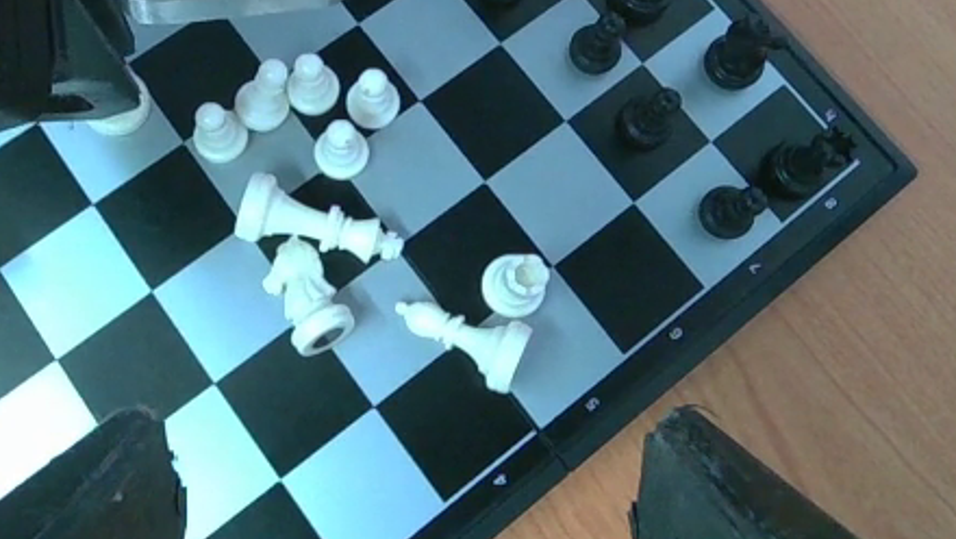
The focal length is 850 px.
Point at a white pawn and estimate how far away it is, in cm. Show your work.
Position in the image: (370, 101)
Edge pixels: (353, 121), (392, 82)
Size in the image = √((392 - 353)² + (121 - 82)²) = 55 px
Actual size ≈ 1.6 cm
Depth = focal length · actual size / size in the image = 850 · 1.6 / 55 = 24.7 cm
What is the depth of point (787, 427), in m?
0.251
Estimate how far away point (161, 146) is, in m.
0.253
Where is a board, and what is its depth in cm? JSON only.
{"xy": [350, 470], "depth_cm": 23.0}
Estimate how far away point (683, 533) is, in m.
0.081
